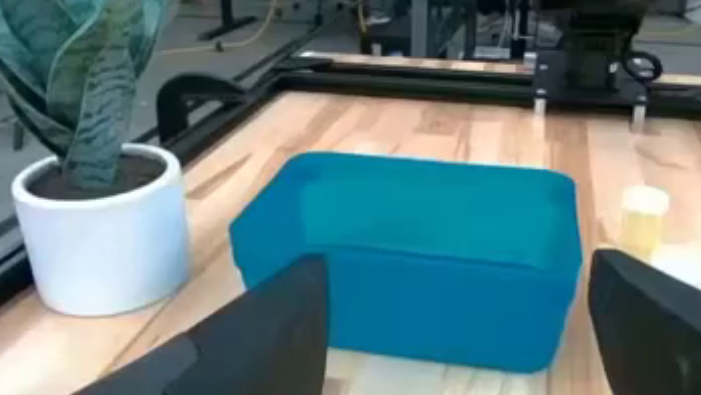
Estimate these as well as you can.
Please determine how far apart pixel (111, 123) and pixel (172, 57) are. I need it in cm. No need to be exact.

424 centimeters.

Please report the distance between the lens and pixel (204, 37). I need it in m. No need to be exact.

4.79 meters.

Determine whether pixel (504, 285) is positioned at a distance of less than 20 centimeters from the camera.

No.

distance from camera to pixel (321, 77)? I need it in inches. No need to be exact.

32 inches.

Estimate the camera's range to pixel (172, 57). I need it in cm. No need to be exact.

439 centimeters.

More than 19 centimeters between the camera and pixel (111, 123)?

Yes.

